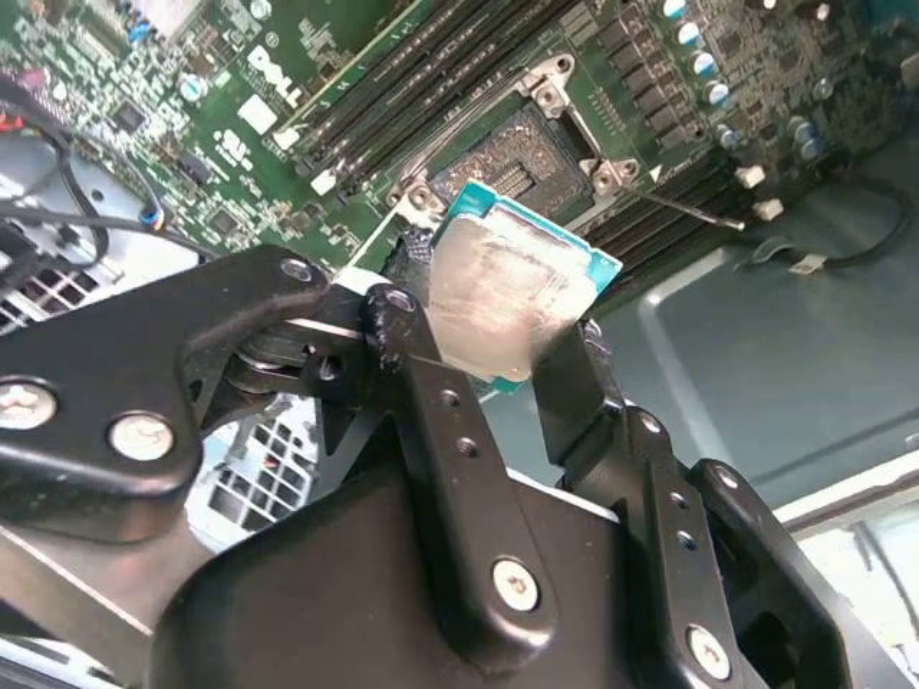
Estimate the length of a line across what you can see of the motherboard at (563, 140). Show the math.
Actual span ≈ 35.2 cm
Edge pixels: (105, 140), (889, 140)
Span in pixels = 889 - 105 = 784 px
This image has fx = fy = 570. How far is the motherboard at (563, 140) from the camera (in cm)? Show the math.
Depth = focal length * actual span / span in pixels = 570 * 35.2 / 784 = 25.6 cm
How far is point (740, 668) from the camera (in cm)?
6.7
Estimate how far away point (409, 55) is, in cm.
23.2
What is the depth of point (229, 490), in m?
0.302
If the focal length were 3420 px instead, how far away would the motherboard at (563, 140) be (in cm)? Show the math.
Depth = focal length * actual span / span in pixels = 3420 * 35.2 / 784 = 153.6 cm
